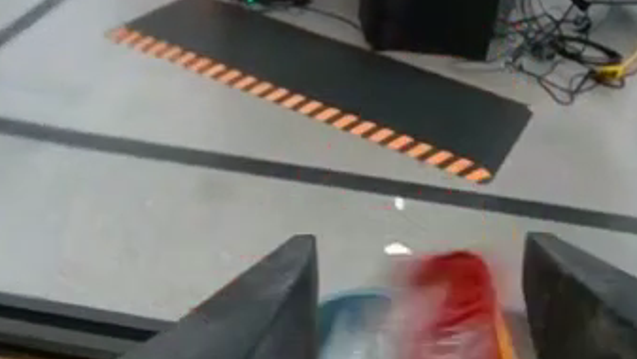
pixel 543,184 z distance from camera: 169.7 cm
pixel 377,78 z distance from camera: 210.1 cm
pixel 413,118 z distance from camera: 192.3 cm
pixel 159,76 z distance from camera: 204.4 cm
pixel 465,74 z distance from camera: 214.1 cm
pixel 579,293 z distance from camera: 8.1 cm
